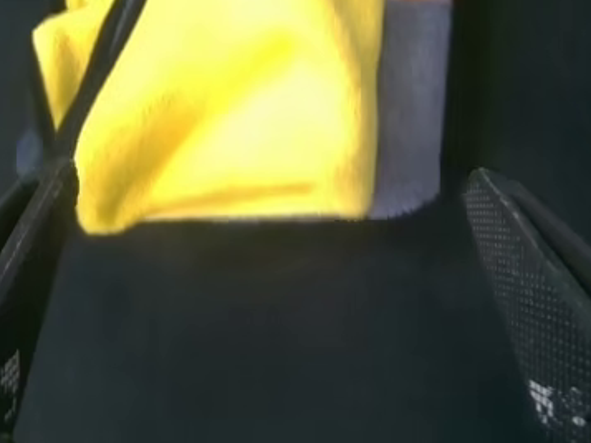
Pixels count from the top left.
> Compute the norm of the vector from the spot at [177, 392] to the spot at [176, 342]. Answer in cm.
About 3.0 centimeters.
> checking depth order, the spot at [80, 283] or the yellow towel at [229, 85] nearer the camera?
The yellow towel at [229, 85] is in front.
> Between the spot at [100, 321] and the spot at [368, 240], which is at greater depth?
The spot at [100, 321] is further away.
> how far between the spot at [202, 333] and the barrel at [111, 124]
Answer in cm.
I don't see the barrel anywhere in the frame.
